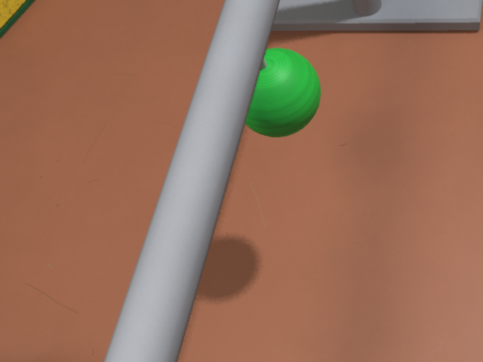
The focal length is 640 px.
What depth would a depth sensor at the camera report for the spot at [16, 137]? A rough figure will do.
53 cm

what depth is the ball located at [284, 94] at
A rough figure will do.
27 cm

Estimate the true distance between the spot at [271, 135] and the ball located at [284, 94]. A rough figure will do.
2 cm

What is the depth value of the spot at [271, 135]? A rough figure will do.
28 cm

What is the distance between the spot at [288, 129] and the spot at [16, 137], measured point to point? A rough figure will do.
32 cm

Give me the direct distance from the spot at [409, 11] to the spot at [16, 12]. A rough figure will do.
36 cm

What is the direct line distance between the spot at [179, 249] and the spot at [135, 158]? A rough figure will do.
29 cm

